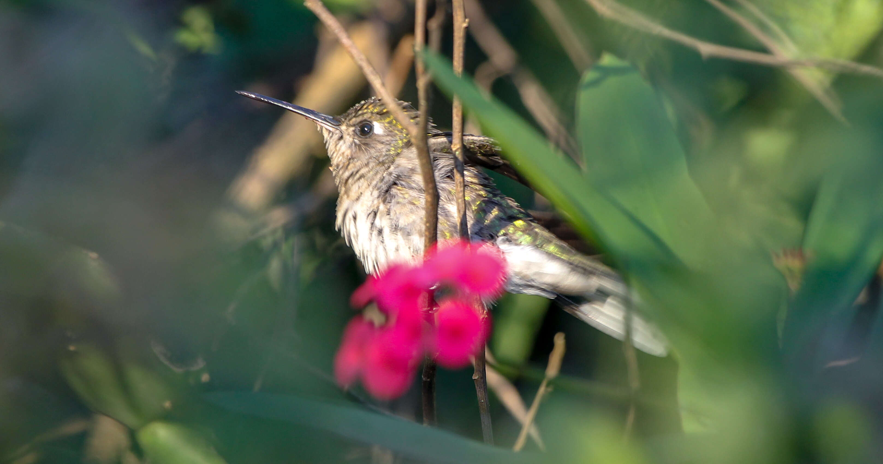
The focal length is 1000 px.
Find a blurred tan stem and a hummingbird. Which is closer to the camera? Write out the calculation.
Blurred tan stem: pixel (301, 131), depth: about 26.1 cm
Hummingbird: pixel (488, 214), depth: about 21.0 cm
Comparison: 21.0 < 26.1
Closer: hummingbird
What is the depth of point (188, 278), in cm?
23.5
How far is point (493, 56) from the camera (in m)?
0.26
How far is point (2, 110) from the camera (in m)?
0.24
